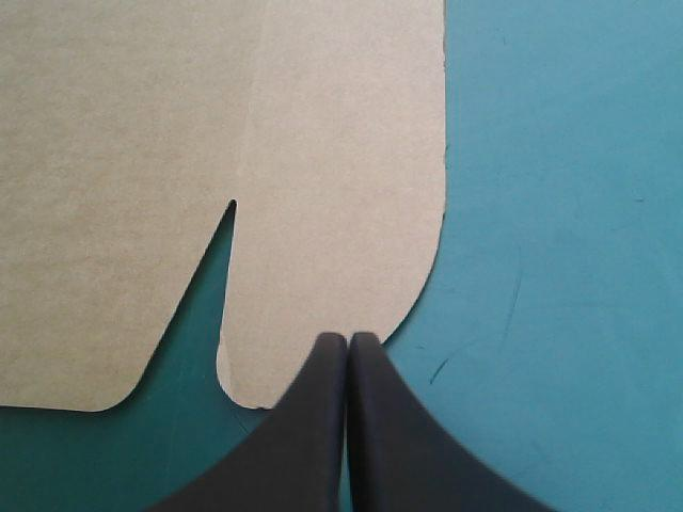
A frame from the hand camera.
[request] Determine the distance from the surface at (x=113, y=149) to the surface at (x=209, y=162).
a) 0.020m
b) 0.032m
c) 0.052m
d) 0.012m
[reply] c)
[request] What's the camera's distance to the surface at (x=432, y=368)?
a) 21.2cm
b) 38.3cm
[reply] a)
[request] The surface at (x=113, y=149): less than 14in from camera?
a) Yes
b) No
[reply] a)
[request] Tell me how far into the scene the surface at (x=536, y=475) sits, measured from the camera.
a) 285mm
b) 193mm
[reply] b)
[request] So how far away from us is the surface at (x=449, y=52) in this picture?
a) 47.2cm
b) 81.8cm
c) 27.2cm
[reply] c)
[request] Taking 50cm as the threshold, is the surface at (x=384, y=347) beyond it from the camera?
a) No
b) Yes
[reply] a)
